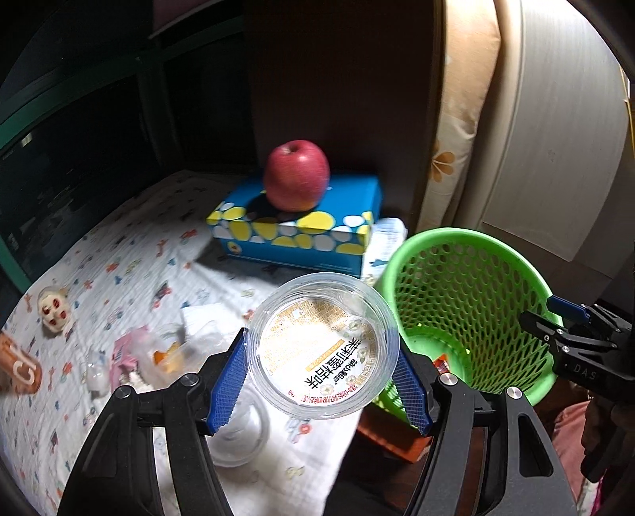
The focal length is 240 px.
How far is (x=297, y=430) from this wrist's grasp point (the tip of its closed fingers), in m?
0.14

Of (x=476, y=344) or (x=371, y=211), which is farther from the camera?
(x=476, y=344)

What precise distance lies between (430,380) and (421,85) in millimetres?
345

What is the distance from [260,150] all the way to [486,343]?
1.817 ft

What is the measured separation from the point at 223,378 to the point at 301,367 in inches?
1.42

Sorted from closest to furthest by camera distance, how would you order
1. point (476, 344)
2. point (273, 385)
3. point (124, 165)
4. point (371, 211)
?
point (273, 385) → point (371, 211) → point (476, 344) → point (124, 165)

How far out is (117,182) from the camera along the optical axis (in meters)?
0.51

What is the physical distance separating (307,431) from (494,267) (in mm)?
354

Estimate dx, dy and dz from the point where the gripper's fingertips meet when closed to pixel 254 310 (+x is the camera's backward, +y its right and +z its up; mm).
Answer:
(-179, -82, -18)

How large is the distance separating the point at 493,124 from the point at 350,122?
0.48 metres

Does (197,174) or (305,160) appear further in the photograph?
(197,174)

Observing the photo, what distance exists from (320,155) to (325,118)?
112 millimetres

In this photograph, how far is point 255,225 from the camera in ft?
0.99

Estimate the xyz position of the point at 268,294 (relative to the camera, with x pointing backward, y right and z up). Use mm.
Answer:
(-327, -66, -33)

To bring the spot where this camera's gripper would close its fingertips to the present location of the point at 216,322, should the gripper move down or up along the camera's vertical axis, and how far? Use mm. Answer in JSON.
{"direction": "down", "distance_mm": 26}

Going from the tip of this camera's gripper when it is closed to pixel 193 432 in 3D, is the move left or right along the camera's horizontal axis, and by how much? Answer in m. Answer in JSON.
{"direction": "left", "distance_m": 0.033}

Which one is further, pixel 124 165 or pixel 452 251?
pixel 124 165

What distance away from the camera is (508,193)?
0.45 meters

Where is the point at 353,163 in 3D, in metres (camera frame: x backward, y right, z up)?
(-0.365, 0.058, 0.172)

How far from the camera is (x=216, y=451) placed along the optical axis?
0.615ft

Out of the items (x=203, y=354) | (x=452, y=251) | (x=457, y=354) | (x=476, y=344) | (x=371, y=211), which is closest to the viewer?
(x=203, y=354)

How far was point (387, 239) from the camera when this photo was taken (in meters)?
0.37

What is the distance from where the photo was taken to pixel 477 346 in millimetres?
379

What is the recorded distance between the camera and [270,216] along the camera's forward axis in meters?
0.30

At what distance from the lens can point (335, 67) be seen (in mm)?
262

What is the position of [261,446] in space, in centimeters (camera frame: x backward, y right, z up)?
(-19.2, -5.5, -17.5)

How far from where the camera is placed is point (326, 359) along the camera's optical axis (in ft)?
0.34
